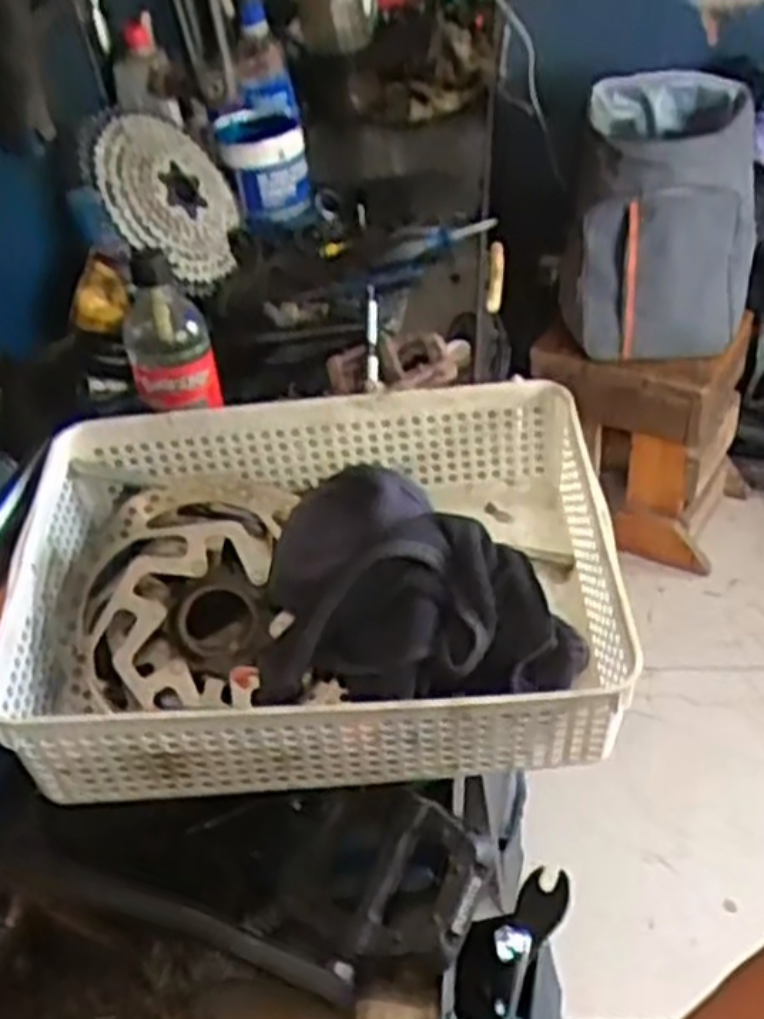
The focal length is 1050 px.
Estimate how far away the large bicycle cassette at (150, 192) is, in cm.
110.8
